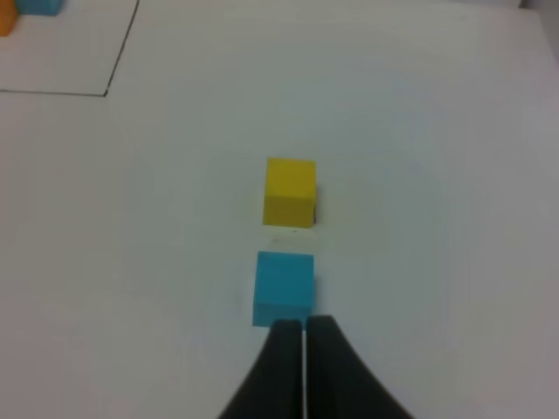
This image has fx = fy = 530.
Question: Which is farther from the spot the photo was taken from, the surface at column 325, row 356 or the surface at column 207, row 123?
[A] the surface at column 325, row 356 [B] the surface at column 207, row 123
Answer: [B] the surface at column 207, row 123

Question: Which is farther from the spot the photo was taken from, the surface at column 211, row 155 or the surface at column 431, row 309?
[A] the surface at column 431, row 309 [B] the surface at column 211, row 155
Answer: [B] the surface at column 211, row 155

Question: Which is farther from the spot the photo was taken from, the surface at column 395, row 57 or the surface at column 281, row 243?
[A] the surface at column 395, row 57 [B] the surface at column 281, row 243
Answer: [A] the surface at column 395, row 57

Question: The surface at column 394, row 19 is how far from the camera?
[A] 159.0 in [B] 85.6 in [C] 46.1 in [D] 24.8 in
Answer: [D] 24.8 in

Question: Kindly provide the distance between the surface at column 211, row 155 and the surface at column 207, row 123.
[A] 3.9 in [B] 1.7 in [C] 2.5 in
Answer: [B] 1.7 in

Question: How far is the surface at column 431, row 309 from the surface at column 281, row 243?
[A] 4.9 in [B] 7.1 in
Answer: [A] 4.9 in

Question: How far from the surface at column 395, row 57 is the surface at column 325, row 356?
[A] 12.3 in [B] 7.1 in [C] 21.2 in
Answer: [C] 21.2 in

